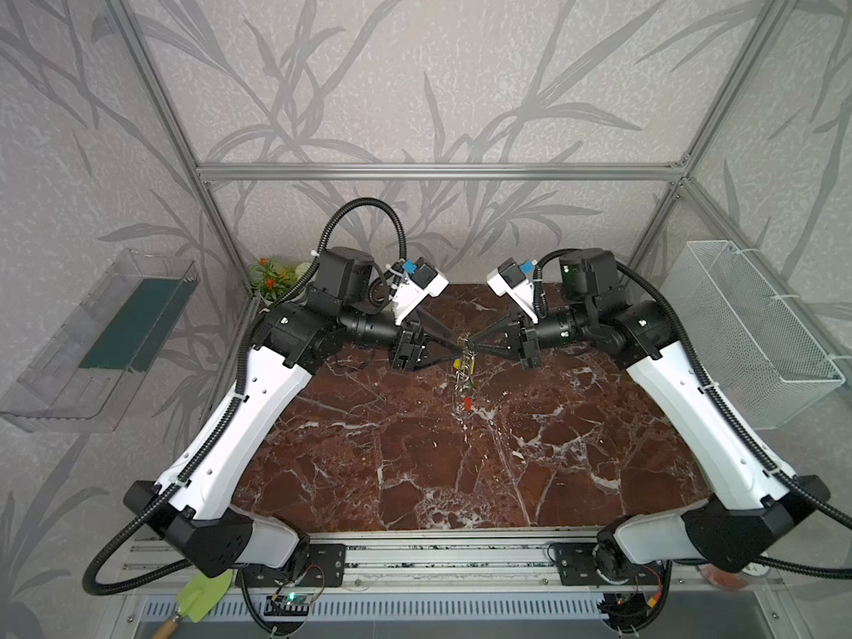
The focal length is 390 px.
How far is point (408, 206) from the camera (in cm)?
105.8
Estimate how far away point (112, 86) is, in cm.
72.8
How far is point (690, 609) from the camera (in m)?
0.712
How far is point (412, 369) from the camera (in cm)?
53.4
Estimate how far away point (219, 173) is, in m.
0.955
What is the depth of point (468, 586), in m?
0.738
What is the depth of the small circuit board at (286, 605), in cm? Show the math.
Endpoints: (265, 605), (308, 605)
Physical size ≈ 7.7 cm
Size in pixels = 308 - 265 = 43 px
Depth = focal length * physical size / size in pixels = 390 * 7.7 / 43 = 69.8 cm
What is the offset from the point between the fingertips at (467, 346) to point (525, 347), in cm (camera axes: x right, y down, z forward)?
7.3, -0.2, -5.9
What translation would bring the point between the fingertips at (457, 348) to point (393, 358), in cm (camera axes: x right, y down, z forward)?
-9.1, 0.8, -6.1
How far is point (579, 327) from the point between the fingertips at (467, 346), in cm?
16.1
